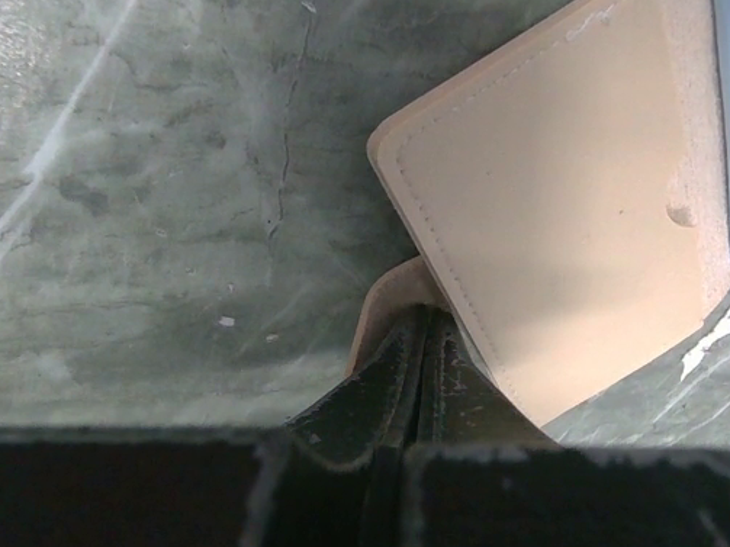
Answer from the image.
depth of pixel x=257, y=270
0.134m
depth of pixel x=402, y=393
0.093m
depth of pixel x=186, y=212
0.122m
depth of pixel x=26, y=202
0.115m
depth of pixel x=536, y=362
0.142m
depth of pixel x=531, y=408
0.151m
